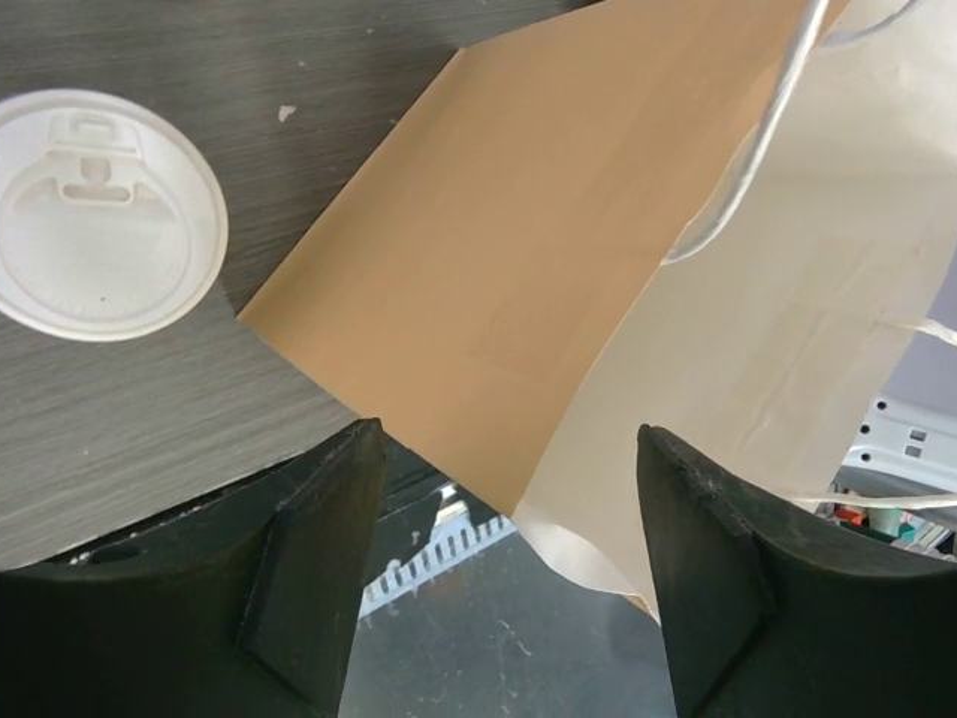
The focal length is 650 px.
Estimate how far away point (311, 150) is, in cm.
35.9
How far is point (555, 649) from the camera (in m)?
0.57
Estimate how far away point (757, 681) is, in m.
0.08
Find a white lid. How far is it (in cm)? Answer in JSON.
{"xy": [81, 213], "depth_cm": 22.3}
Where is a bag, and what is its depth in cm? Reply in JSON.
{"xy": [455, 302], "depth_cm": 21.7}
